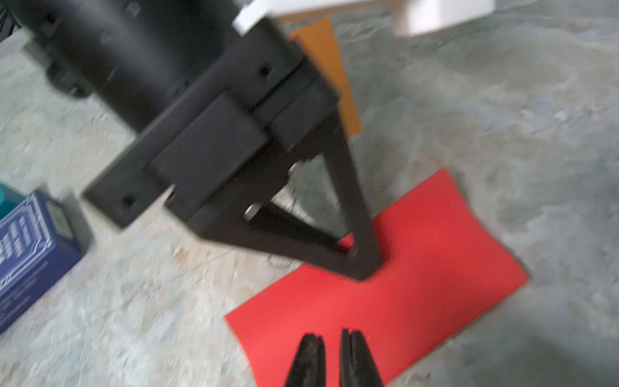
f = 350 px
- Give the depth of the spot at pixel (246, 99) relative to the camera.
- Approximately 9.6 cm.
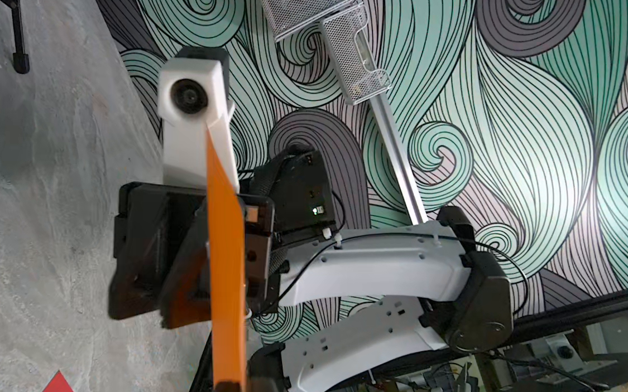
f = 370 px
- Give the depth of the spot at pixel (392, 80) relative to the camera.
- Approximately 74.4 cm.
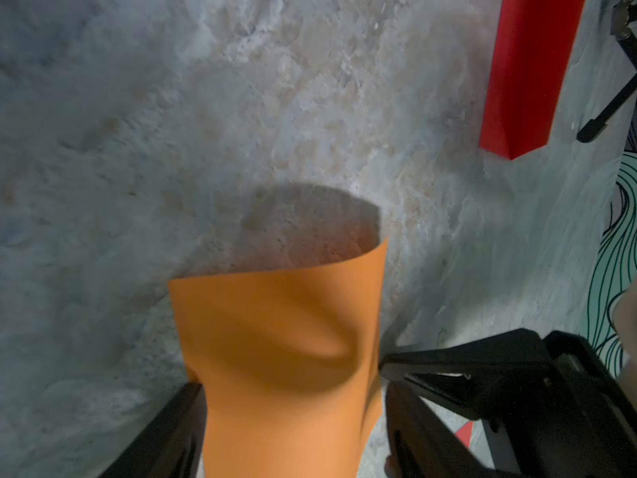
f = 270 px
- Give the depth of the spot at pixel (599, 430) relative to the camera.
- Approximately 12.5 cm.
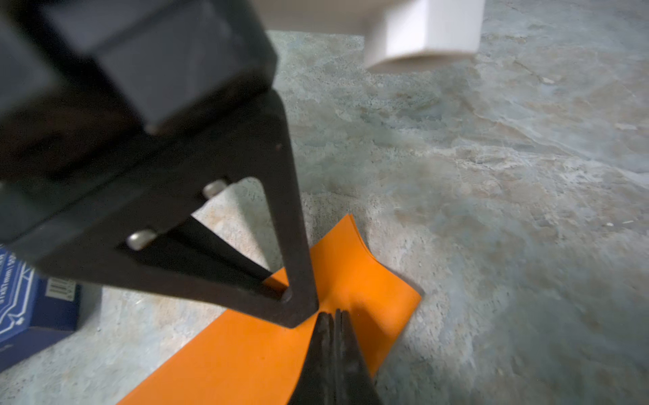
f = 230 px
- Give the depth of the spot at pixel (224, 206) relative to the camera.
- Approximately 14.3 cm.
